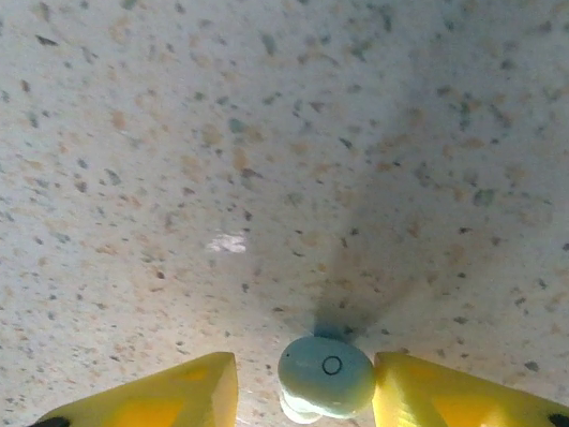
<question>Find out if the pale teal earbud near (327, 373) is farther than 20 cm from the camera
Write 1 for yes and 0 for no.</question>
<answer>0</answer>
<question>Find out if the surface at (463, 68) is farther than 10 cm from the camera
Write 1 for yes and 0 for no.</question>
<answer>0</answer>
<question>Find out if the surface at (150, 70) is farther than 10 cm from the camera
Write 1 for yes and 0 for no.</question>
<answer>0</answer>
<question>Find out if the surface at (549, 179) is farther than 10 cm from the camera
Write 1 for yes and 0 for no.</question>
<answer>0</answer>
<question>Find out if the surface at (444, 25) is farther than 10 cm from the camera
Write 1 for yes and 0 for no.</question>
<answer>0</answer>
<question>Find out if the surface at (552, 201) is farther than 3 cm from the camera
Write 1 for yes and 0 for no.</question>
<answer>1</answer>
